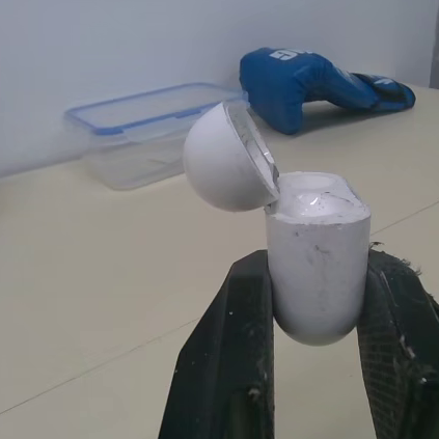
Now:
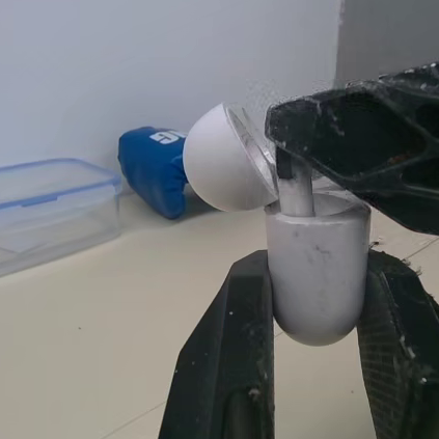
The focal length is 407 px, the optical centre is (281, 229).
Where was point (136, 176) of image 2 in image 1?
[258, 95]
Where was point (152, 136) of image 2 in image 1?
[271, 54]
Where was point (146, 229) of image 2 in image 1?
[270, 144]
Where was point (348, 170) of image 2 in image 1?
moved
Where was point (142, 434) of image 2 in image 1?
hidden
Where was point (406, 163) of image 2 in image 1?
moved
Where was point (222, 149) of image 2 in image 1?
moved
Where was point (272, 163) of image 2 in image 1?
moved
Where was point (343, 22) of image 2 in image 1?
out of view
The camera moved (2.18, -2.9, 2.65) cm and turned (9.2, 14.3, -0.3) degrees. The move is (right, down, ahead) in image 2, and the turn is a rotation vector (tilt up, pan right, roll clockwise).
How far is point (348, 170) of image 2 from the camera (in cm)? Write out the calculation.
Same point in image 1: it moved, so can't triangulate
Estimated depth ~ 6.5 cm
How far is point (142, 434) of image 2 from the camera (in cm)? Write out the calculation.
Same point in image 1: hidden, so can't triangulate
Estimated depth ~ 24.4 cm
